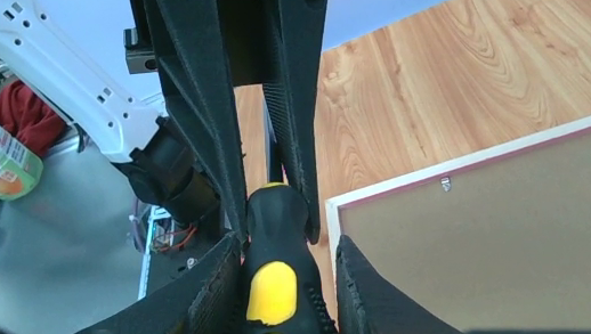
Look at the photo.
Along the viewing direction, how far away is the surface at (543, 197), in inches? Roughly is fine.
18 in

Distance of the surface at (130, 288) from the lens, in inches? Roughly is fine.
24 in

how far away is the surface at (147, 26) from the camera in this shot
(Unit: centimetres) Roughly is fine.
19 cm

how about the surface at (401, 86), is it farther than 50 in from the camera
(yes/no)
no

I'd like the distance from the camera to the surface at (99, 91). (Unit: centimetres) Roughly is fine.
50 cm

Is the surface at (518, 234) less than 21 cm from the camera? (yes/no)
no

